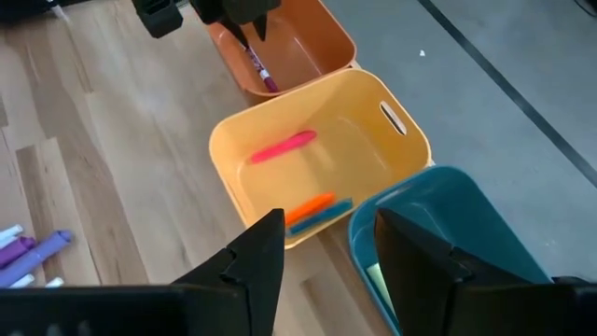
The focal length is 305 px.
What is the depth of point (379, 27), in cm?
159.8
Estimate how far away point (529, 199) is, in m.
1.261
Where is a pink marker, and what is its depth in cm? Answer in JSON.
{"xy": [282, 147], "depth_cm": 37.5}
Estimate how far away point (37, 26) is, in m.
0.432
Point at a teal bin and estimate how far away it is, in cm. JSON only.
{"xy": [438, 215], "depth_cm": 35.4}
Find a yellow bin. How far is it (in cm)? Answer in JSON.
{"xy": [233, 160], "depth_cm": 35.0}
